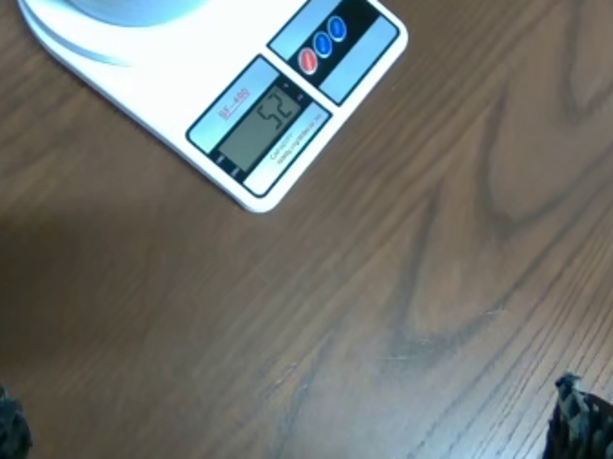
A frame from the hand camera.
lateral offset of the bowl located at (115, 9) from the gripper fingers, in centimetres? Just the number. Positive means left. +8.6
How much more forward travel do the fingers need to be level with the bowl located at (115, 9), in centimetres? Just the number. 23.1
